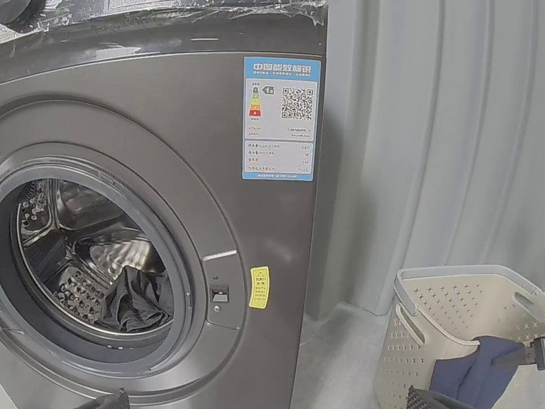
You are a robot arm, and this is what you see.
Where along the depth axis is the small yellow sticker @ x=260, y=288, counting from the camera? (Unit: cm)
I'd say 32.3cm.

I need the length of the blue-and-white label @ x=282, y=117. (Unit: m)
Probably 0.108m.

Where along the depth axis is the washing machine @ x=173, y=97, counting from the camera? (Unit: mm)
It's about 237mm away.

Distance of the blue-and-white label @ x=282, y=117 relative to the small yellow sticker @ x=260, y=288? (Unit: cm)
Estimated: 17.8cm.

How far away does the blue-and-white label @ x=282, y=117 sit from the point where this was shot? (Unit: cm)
24.6cm.

